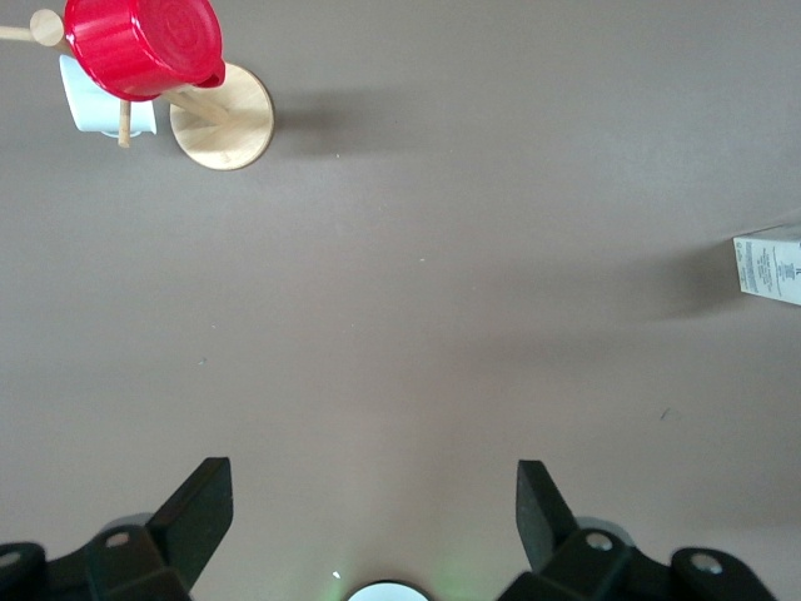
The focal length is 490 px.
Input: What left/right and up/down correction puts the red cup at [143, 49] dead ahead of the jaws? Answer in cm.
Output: left 15.7; up 21.2
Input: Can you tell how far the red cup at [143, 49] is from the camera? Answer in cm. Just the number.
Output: 30.6
